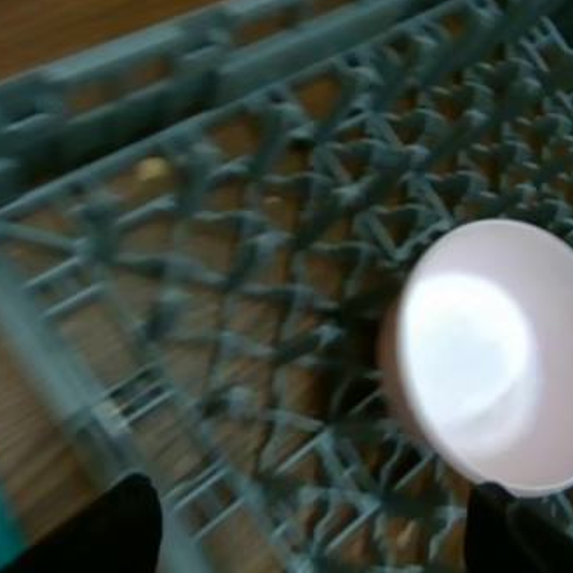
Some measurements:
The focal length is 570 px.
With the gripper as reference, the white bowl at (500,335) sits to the right.
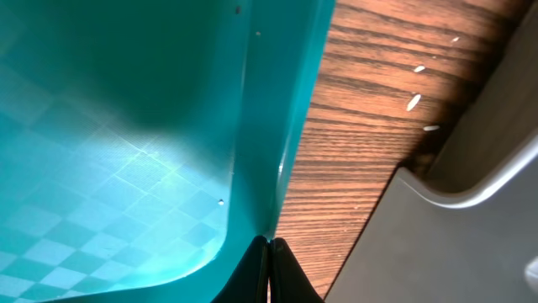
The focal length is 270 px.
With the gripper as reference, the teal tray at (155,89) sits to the left.
